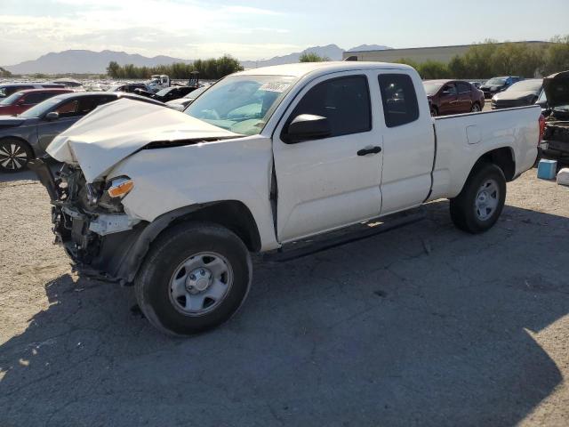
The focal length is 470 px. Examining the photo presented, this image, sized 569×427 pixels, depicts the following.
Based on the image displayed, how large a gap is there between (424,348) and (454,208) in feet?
8.56

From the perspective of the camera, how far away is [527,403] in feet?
9.55

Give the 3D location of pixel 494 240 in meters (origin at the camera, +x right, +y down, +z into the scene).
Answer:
(2.49, 0.32, 5.59)

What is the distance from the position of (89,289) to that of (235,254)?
168 centimetres

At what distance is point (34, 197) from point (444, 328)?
6.88 m

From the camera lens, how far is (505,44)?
200 feet

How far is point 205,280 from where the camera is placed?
11.8 ft

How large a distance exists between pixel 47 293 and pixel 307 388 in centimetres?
271

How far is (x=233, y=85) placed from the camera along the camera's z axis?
468 cm

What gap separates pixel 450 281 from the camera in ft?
15.0

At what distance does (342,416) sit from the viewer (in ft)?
9.20

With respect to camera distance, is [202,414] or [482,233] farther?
[482,233]

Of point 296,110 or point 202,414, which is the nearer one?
point 202,414

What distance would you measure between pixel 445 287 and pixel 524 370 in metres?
1.27

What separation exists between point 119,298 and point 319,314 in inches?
70.7

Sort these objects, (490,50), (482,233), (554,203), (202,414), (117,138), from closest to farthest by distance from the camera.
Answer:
(202,414) → (117,138) → (482,233) → (554,203) → (490,50)

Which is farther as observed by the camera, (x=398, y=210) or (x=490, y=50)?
(x=490, y=50)

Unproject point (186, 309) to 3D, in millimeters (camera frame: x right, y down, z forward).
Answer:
(-740, 720, 3557)

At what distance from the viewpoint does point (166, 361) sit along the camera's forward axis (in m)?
3.34

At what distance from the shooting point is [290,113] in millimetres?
3855

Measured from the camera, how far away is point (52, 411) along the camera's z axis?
2.86 metres

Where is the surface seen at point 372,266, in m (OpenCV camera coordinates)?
(0.92, 0.55, 4.93)

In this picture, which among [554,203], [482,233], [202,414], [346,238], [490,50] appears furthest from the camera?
[490,50]
